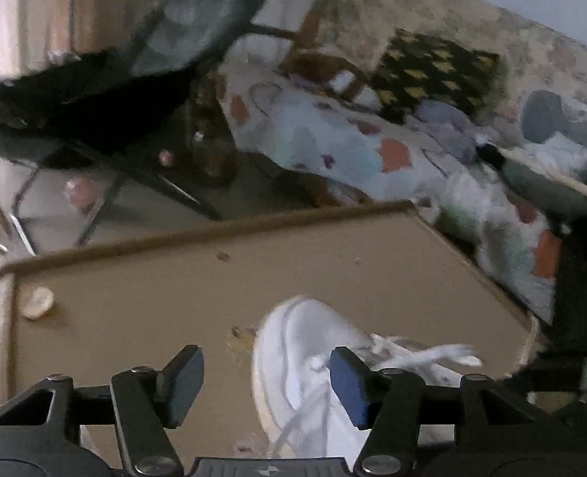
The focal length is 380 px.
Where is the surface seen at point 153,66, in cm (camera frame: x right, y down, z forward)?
(-41.1, -52.7, 102.2)

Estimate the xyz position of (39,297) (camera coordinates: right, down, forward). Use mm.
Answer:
(-216, 48, 272)

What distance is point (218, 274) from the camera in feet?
1.13

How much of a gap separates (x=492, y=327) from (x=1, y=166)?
1852mm

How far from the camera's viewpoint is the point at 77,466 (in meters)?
0.05

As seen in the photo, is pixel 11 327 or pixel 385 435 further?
pixel 11 327

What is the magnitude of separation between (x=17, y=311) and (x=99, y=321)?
0.08 m

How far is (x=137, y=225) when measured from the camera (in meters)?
1.11

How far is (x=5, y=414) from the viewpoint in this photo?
6.0cm

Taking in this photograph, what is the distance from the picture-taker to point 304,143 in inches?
41.91

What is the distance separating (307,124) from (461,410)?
3.359 ft

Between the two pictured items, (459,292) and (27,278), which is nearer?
(27,278)

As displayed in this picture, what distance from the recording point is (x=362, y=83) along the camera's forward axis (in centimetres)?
121.8

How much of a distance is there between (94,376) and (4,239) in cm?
108.5

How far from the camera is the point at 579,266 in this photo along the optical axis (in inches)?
24.78

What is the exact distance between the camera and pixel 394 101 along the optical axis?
1.21 meters

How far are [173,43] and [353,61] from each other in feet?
2.30

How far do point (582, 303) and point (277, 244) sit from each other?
64.9cm

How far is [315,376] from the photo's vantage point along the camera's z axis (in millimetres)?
217

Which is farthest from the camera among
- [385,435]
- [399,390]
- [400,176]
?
[400,176]

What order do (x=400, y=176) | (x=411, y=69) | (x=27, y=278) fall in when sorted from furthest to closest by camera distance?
(x=411, y=69) > (x=400, y=176) > (x=27, y=278)

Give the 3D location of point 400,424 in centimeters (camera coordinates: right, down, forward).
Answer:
(2.4, 4.0, 7.5)

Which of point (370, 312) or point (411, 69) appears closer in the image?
point (370, 312)
